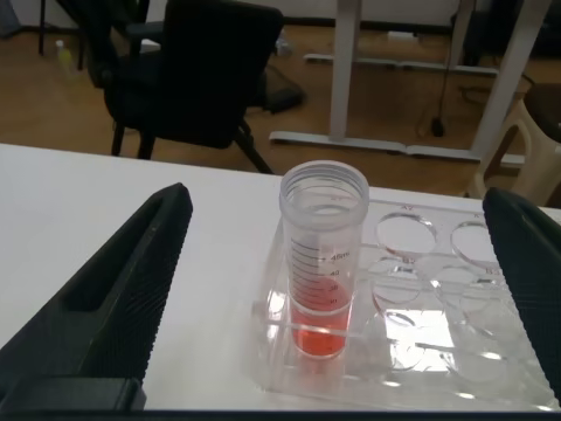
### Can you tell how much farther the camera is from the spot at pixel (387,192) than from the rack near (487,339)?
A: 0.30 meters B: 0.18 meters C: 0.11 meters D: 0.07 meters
C

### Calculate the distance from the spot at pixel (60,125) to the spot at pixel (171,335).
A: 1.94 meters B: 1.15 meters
A

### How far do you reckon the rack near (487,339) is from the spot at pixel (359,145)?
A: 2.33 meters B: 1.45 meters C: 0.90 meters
B

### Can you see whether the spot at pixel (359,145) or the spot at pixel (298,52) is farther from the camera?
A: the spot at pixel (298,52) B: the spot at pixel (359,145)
A

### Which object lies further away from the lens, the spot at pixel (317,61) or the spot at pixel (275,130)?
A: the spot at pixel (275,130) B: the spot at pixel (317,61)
B

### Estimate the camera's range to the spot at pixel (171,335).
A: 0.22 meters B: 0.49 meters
A

